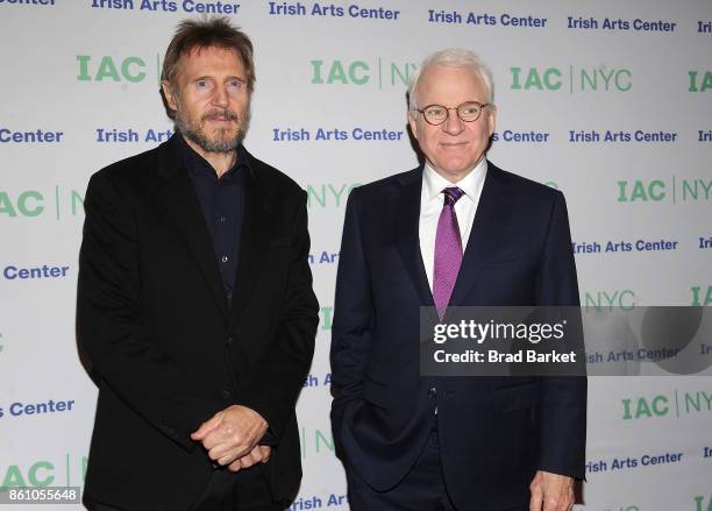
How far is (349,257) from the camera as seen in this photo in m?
2.30

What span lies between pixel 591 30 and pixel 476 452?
2357 millimetres

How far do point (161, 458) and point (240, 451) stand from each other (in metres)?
0.27

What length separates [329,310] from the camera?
3.14 m

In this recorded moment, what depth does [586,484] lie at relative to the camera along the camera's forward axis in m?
3.56

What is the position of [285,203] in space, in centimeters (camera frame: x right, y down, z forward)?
(-25, -18, 238)

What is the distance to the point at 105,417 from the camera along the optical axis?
2158 mm

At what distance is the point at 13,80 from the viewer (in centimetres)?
269

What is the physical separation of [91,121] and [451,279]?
65.5 inches

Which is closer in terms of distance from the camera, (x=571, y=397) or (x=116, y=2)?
(x=571, y=397)

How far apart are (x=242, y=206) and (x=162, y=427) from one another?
0.76 meters

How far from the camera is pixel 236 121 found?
2295 mm

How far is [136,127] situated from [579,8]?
2236mm

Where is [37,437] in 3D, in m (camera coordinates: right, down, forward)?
(-1.30, 0.74, 2.79)

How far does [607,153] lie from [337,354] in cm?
199

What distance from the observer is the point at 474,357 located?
2156 mm

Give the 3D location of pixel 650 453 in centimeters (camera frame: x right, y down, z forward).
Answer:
(159, 106, 367)

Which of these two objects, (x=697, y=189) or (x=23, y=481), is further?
(x=697, y=189)

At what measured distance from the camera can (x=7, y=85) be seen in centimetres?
268

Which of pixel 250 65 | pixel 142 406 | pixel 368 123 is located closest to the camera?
pixel 142 406

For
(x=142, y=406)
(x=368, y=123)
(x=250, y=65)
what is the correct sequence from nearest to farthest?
(x=142, y=406) < (x=250, y=65) < (x=368, y=123)

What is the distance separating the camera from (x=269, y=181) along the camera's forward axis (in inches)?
94.5
